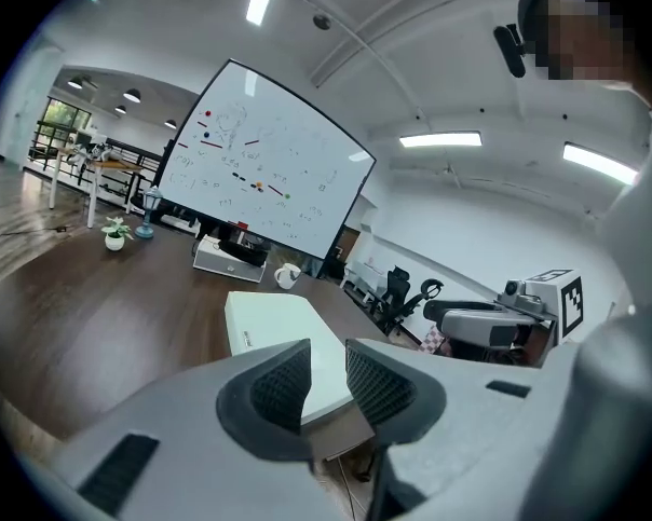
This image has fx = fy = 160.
- What's the depth to the folder at pixel (x=276, y=333)?
- Around 0.32 metres
- please estimate depth for the whiteboard at pixel (x=260, y=166)
- Around 0.82 metres
- How far into the scene is pixel (x=253, y=355), counting from the camera?
- Around 0.08 metres
